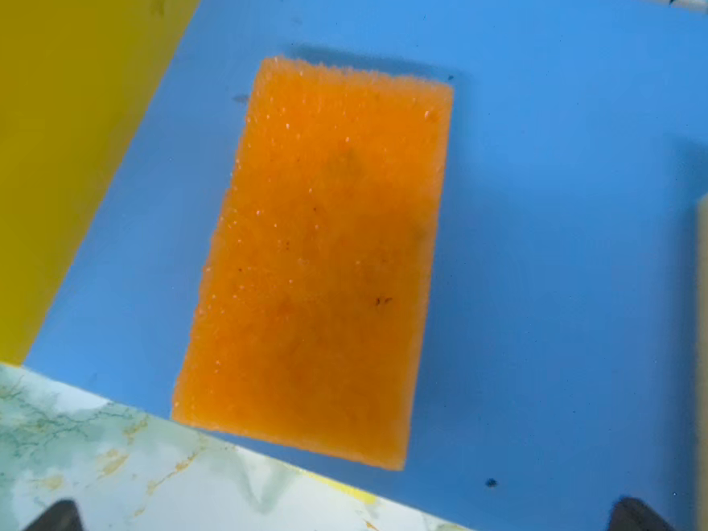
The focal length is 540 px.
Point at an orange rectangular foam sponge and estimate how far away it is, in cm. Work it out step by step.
Pixel: (315, 285)
Edge pixels: (285, 444), (368, 72)
Apparent size = √((368 − 285)² + (444 − 72)²) = 381 px
Actual size ≈ 11.5 cm
Depth = focal length × actual size ÷ apparent size = 540 × 11.5 ÷ 381 = 16.3 cm
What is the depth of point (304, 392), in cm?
15.1
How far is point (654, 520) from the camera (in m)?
0.084
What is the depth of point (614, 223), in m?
0.189
